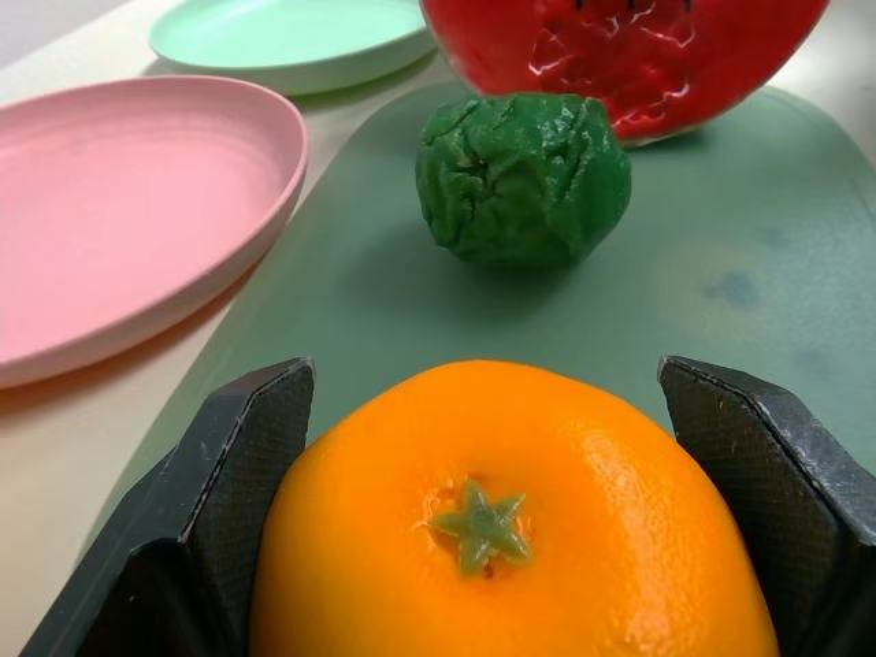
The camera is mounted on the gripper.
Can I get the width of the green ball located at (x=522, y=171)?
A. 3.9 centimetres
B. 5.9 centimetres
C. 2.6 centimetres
B. 5.9 centimetres
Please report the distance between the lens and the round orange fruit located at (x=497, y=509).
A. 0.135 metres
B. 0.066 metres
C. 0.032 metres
B. 0.066 metres
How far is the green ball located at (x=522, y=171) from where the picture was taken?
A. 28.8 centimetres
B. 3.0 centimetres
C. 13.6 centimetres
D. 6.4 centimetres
C. 13.6 centimetres
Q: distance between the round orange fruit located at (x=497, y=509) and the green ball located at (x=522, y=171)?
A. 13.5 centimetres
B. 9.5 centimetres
B. 9.5 centimetres
